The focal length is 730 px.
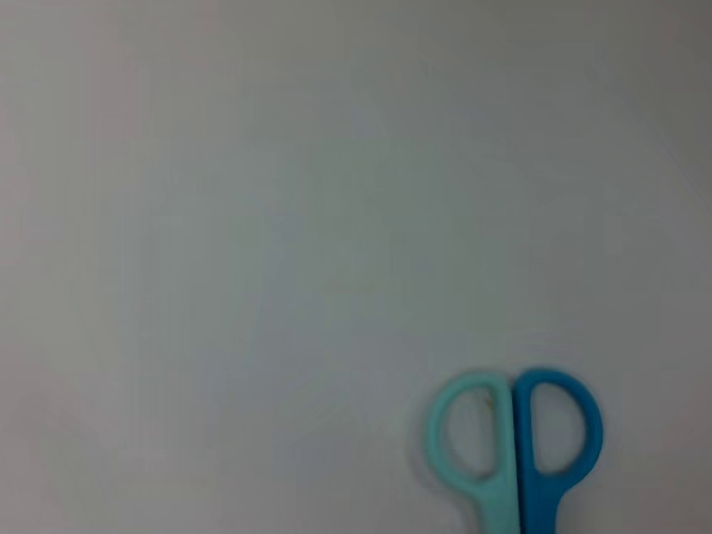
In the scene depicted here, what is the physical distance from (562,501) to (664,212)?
0.092 m

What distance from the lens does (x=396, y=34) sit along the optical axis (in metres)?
0.220

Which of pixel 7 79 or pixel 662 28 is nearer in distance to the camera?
pixel 7 79

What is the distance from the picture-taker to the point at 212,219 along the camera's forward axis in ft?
0.677

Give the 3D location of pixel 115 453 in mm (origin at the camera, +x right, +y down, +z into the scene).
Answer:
(-64, 50, 196)

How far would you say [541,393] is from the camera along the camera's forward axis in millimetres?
214

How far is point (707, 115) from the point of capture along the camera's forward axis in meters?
0.231

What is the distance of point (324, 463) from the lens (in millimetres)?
203

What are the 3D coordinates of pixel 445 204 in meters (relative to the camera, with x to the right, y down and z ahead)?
(0.026, -0.018, 0.216)

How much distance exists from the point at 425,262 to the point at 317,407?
5.2cm

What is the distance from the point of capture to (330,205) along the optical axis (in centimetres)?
21.1

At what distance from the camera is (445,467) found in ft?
0.667

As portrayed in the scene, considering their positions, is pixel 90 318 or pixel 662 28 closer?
pixel 90 318

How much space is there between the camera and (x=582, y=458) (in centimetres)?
21.2

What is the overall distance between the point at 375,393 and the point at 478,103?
91mm

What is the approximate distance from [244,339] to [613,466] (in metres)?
0.113

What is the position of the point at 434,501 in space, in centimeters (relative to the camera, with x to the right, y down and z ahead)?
(2.2, 6.6, 20.6)

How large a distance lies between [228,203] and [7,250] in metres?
0.059

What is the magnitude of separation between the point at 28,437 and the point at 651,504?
0.175m

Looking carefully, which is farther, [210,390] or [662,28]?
[662,28]

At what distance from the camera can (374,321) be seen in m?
0.209
